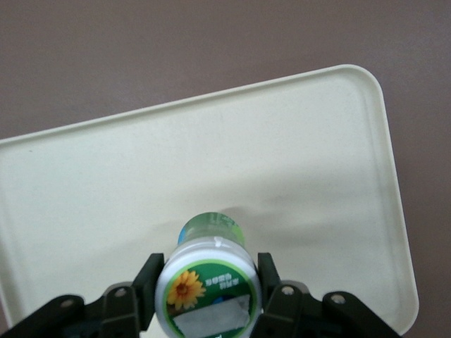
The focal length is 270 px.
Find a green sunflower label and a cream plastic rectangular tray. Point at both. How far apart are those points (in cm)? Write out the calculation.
Green sunflower label: at (210, 297), depth ≈ 13.4 cm
Cream plastic rectangular tray: at (289, 155), depth ≈ 25.9 cm
Gap in the image plane ≈ 10.2 cm
Depth gap = 25.9 - 13.4 = 12.5 cm
Straight-line distance = √(gap in the image plane² + depth gap²) = √(10.2² + 12.5²) = 16.1 cm
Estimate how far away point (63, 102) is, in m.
0.253
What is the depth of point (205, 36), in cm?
25.2
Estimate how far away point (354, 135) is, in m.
0.259
